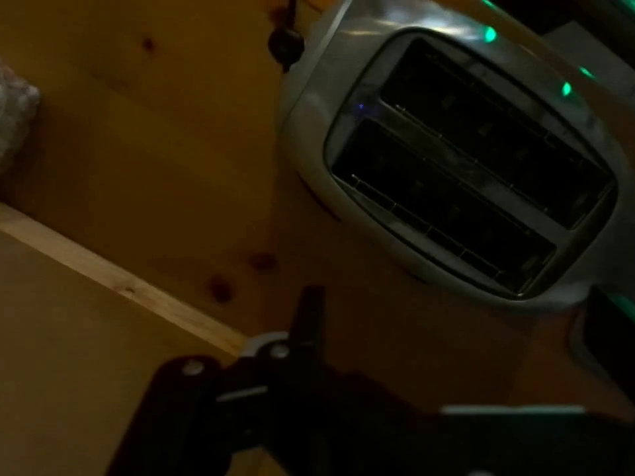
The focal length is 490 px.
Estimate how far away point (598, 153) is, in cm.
27.4
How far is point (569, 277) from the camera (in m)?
0.298
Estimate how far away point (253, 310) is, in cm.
49.2
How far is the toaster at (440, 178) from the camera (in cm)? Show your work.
Real size ~ 13.9 cm
Endpoints: (386, 251), (533, 55)
Size in the image = sqrt((533 - 386)**2 + (251 - 55)**2) = 245 px
Distance = focal length * real size / size in the image = 490 * 13.9 / 245 = 27.8 cm
